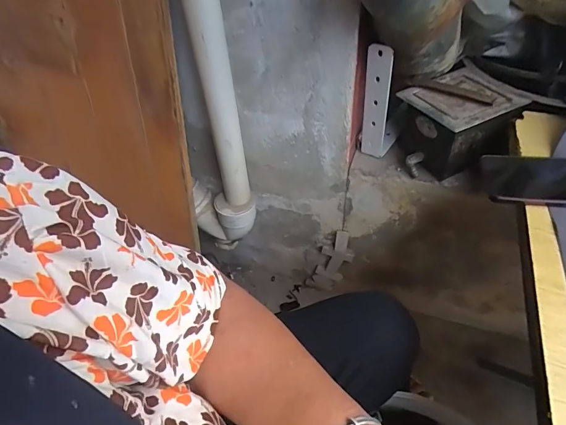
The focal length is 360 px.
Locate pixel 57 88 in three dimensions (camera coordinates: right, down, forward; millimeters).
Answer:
(-389, -213, 620)

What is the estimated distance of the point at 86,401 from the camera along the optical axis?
14.7cm

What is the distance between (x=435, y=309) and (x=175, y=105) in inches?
27.67

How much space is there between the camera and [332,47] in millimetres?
498

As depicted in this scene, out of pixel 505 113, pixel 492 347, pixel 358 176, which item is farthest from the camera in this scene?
pixel 492 347

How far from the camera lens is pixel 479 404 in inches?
28.49

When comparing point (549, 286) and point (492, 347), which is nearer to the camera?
point (549, 286)

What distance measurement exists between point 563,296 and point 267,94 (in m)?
0.447

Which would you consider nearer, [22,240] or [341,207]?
[22,240]

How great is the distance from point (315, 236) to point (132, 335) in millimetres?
612

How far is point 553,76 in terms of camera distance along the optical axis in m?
0.529

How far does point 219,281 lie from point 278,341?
71mm

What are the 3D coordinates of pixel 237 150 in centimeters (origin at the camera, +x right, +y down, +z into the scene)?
(-8.6, -11.7, 67.9)

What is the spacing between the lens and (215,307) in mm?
281

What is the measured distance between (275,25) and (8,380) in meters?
0.472

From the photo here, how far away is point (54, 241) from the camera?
0.156 m

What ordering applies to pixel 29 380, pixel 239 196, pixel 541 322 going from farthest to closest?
pixel 239 196
pixel 541 322
pixel 29 380

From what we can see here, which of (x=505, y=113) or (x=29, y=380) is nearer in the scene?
(x=29, y=380)

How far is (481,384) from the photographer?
0.750 meters

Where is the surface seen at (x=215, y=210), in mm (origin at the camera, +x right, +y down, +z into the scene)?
(-135, -4, 723)

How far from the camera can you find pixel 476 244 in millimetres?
662

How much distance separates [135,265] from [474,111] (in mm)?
513

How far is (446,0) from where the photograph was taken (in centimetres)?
38.6
